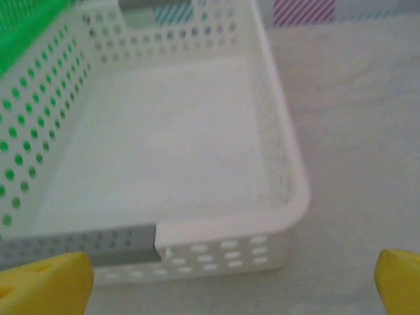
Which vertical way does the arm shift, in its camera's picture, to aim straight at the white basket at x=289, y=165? up
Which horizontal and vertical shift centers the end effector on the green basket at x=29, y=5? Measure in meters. left by 0.252 / up by 0.088
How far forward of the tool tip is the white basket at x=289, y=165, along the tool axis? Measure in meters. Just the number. 0.051
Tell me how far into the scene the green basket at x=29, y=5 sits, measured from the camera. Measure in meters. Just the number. 0.353
